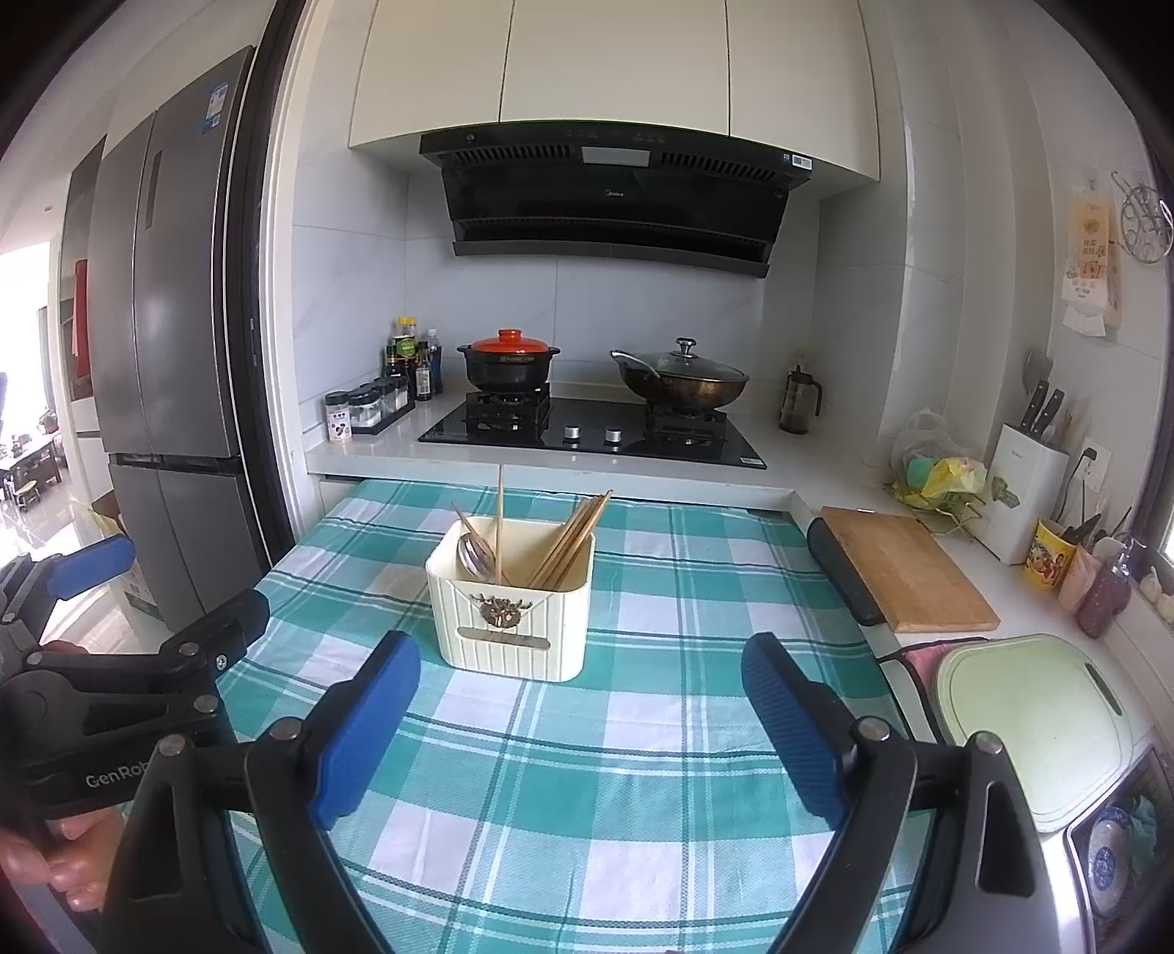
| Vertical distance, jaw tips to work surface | 28.9cm |
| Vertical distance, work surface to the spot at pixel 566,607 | 10.7cm |
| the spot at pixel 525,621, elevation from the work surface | 8.6cm |
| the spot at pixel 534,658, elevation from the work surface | 3.5cm |
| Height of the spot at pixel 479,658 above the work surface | 2.3cm |
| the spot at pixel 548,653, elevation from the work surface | 4.5cm |
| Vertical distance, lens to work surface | 38.1cm |
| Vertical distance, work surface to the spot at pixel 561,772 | 0.0cm |
